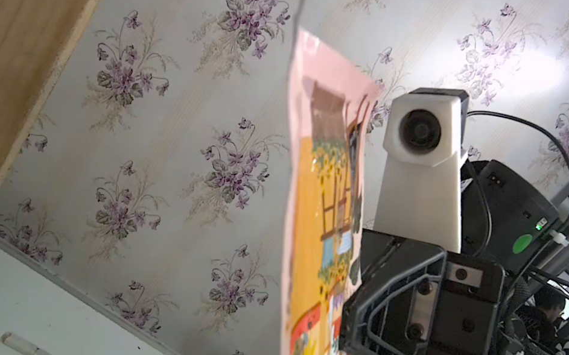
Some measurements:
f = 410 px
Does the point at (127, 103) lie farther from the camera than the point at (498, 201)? yes
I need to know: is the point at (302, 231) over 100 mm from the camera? no
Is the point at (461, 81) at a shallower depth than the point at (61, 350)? no
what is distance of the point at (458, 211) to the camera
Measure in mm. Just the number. 225
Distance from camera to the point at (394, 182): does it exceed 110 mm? yes
